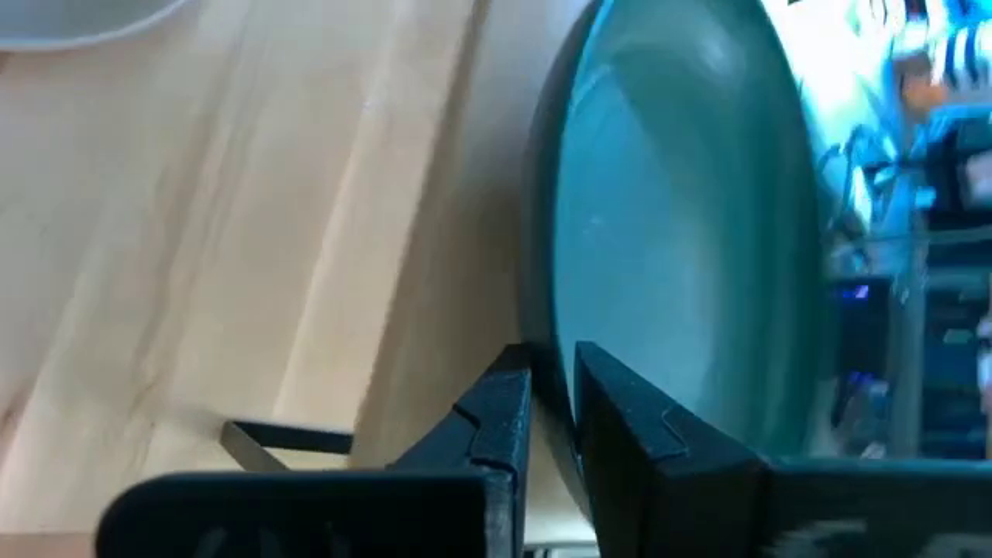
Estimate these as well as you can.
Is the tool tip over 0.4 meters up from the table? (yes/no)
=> No.
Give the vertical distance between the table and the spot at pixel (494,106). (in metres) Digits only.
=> 0.147
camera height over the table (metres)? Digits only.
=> 0.267
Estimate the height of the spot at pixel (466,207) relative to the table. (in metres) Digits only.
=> 0.147
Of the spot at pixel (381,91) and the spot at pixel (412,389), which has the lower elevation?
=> spot at pixel (381,91)
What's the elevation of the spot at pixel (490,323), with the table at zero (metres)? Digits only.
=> 0.149
